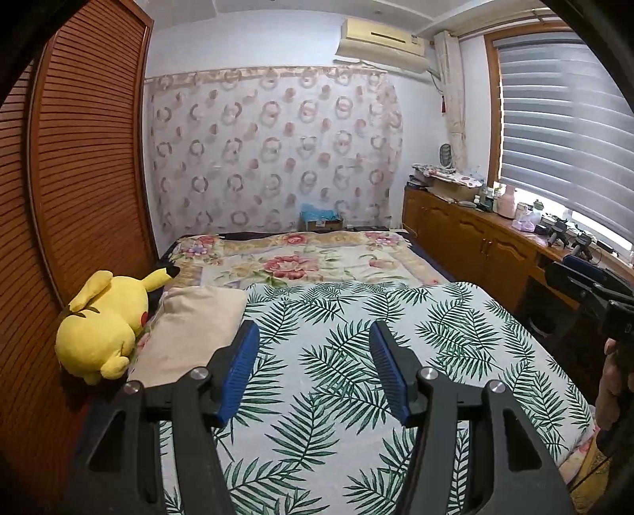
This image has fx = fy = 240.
Input: how far between the surface at (425, 329) and the floral blanket at (301, 261)
a: 42.7 cm
b: 89.0 cm
Output: b
Input: If I drew a straight line from the surface at (436, 363) to the surface at (299, 251), how long would it be?
a: 190.7 cm
b: 107.7 cm
Output: b
Input: depth of the floral blanket at (301, 261)
a: 122.8 cm
b: 30.7 cm
c: 48.7 cm
d: 77.4 cm
Output: a
